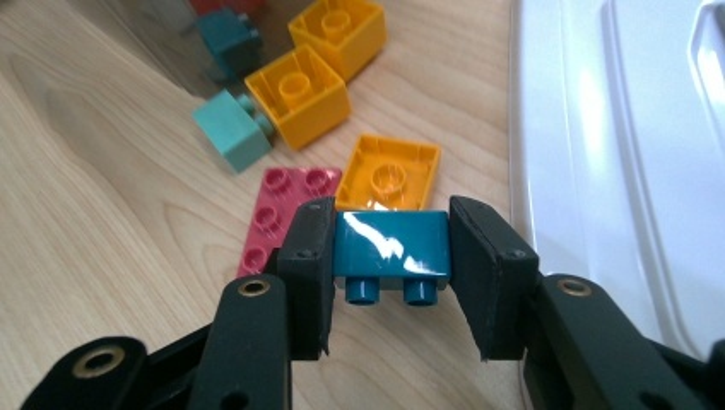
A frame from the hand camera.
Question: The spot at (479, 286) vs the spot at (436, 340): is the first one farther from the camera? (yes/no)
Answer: no

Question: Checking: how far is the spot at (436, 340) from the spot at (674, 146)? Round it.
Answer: About 10 cm.

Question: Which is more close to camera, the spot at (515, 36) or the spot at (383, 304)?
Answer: Looks like the spot at (383, 304).

